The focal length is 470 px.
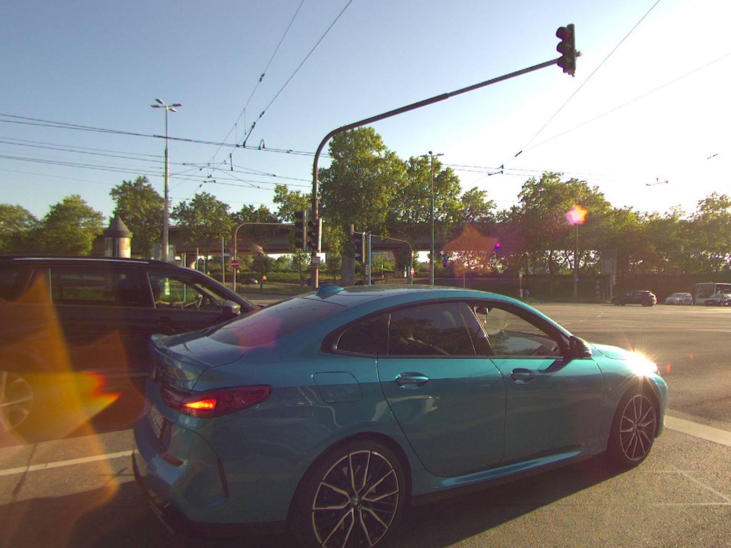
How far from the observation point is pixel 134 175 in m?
70.4

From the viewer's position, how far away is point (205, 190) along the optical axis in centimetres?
7610

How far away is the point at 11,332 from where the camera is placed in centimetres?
440

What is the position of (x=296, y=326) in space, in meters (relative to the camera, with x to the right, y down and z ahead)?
(-0.38, 0.28, 2.64)

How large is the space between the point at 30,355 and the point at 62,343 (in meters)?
0.26

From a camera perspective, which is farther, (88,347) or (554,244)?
(554,244)

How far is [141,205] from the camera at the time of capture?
74803mm

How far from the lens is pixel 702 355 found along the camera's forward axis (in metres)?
9.37

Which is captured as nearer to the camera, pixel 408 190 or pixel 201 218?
pixel 408 190

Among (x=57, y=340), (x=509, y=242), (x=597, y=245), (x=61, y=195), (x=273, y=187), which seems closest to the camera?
(x=57, y=340)

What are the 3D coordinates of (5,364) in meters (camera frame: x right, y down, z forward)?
(-3.26, 0.80, 4.42)

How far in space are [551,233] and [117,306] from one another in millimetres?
68355

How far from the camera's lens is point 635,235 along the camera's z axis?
64553mm

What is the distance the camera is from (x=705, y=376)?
23.8 feet

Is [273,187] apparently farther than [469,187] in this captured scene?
No

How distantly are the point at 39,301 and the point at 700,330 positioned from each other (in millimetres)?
17027

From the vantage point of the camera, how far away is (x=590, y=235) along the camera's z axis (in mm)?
63364

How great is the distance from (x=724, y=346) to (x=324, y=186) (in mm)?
42296

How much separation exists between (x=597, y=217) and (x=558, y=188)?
22.3 feet

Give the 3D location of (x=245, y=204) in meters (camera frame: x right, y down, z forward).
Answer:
(-15.13, -8.45, 60.45)

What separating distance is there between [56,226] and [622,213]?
282 feet

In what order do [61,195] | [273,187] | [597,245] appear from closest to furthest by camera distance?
[273,187] → [597,245] → [61,195]

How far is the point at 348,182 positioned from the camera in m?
47.0
